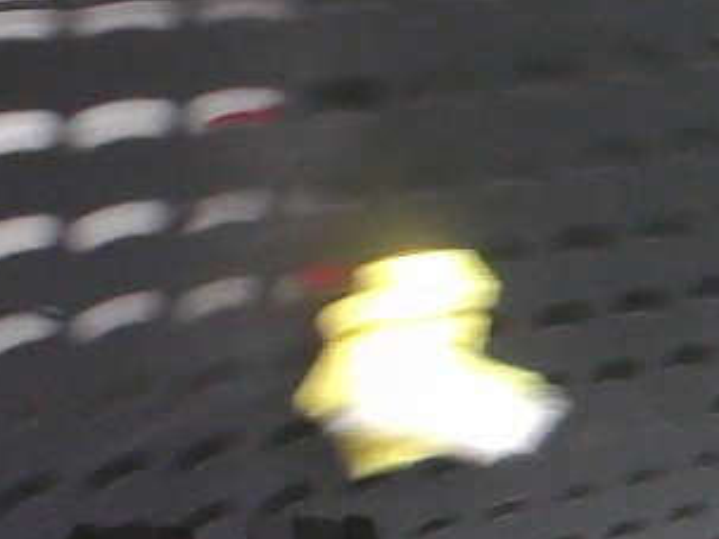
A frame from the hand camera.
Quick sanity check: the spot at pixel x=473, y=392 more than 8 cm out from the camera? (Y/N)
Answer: Y.
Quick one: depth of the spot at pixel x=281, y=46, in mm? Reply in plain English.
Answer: The spot at pixel x=281, y=46 is at a depth of 161 mm.
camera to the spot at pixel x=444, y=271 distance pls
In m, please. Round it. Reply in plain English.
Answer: The spot at pixel x=444, y=271 has a depth from the camera of 0.19 m.
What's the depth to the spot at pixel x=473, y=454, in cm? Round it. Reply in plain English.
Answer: From where the picture was taken, the spot at pixel x=473, y=454 is about 22 cm away.
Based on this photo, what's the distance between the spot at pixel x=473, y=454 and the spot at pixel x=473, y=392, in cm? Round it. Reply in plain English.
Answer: The spot at pixel x=473, y=454 and the spot at pixel x=473, y=392 sit about 3 cm from each other.
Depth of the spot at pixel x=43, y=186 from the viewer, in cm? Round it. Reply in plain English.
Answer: Along the camera's viewing axis, the spot at pixel x=43, y=186 is 15 cm out.
